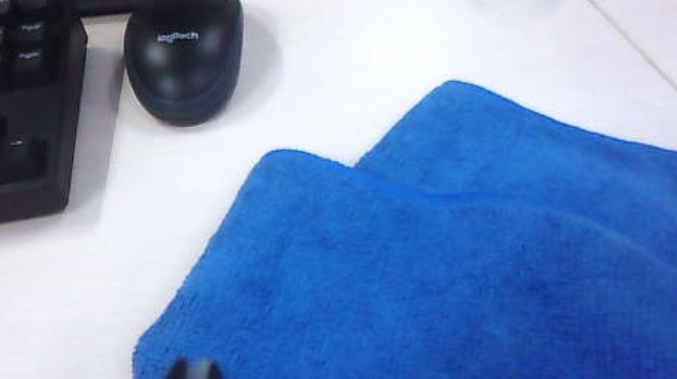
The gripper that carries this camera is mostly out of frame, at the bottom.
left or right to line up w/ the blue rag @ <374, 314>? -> right
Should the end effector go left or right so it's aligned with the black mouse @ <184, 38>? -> left
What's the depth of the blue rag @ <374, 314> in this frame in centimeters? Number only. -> 22
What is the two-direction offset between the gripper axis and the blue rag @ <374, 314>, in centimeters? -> right: 4 / down: 9
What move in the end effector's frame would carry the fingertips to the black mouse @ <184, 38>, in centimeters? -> left: 3 / down: 6 / forward: 24
